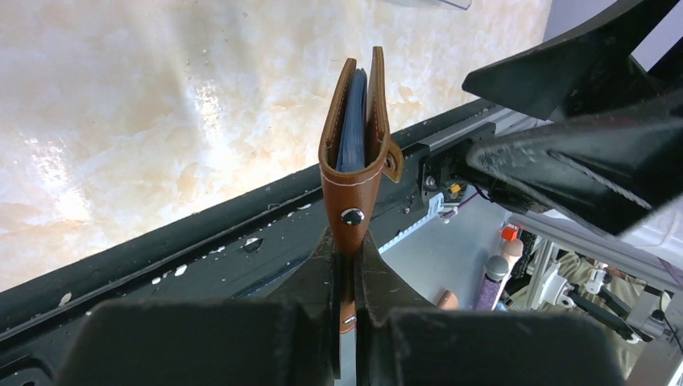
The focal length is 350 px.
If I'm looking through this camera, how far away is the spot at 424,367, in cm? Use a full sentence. Along the camera's viewing axis, the spot at 424,367 is 2.9 centimeters out.
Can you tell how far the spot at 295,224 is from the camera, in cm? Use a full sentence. In camera coordinates, the spot at 295,224 has a depth of 34.9 centimeters.
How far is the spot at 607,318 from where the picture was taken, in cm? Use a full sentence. The spot at 607,318 lies at roughly 116.7 centimeters from the camera.
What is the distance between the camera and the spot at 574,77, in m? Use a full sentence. Seen from the camera, the spot at 574,77 lies at a depth of 0.207 meters.
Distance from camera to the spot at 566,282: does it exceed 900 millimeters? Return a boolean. true
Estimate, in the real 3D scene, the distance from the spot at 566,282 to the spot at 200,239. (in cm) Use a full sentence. Between the spot at 566,282 and the spot at 200,239, the distance is 145.4 centimeters.
